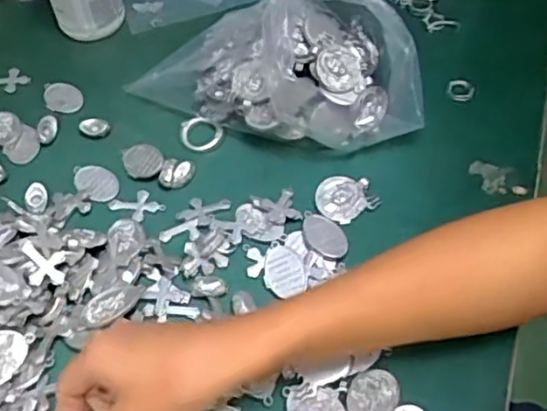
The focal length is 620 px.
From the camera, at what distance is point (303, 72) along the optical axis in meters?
0.529

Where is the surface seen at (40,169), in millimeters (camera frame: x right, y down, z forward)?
(-199, -31, 526)

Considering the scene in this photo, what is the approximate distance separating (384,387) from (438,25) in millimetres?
369

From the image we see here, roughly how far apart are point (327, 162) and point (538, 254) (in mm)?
207

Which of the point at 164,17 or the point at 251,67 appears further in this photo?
the point at 164,17

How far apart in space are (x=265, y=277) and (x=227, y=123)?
0.481ft

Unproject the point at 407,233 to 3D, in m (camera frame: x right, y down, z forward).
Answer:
(0.120, 0.024, 0.563)

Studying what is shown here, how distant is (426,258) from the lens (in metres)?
0.370

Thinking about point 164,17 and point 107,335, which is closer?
point 107,335

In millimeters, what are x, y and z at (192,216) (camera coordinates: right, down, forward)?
(-64, 8, 492)

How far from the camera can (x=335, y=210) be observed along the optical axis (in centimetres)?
49.3

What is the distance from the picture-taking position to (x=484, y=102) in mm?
559

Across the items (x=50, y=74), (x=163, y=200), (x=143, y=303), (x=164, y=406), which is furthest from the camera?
(x=50, y=74)

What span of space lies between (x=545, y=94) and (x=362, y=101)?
7.45 inches

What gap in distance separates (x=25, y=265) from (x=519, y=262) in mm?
325

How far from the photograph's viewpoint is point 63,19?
0.592 meters

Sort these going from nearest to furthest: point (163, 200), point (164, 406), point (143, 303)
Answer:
1. point (164, 406)
2. point (143, 303)
3. point (163, 200)

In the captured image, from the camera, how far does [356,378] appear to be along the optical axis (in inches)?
16.54

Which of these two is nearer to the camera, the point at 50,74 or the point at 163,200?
the point at 163,200

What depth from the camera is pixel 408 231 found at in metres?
0.562

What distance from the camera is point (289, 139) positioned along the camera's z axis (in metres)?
0.529

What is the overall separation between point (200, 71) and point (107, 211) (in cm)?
14.8

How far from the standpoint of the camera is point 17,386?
0.418 metres
